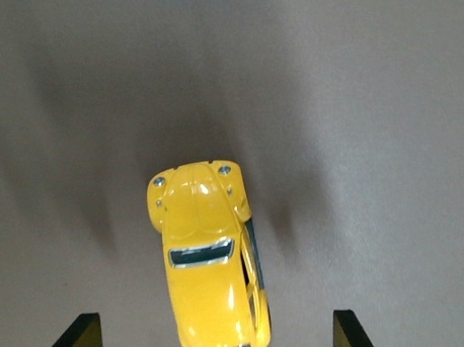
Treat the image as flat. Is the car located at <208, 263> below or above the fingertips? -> Above.
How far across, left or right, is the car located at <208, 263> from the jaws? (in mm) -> 4 mm to the left.
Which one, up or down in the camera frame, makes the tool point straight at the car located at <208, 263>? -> Up.
